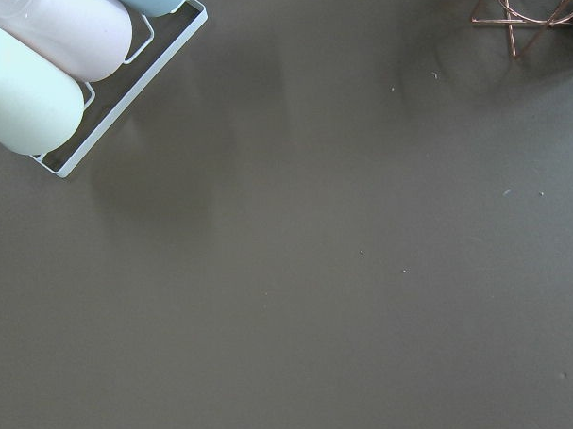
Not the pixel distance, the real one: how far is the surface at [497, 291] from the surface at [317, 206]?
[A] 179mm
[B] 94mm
A
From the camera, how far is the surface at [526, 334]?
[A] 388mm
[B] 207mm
A
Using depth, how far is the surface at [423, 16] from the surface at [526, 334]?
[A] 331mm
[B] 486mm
A
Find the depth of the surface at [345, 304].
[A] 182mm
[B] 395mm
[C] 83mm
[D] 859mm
B
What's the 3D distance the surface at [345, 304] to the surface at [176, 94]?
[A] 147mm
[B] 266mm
B
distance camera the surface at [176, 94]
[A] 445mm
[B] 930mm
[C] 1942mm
A
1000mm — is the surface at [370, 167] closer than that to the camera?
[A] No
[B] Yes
B
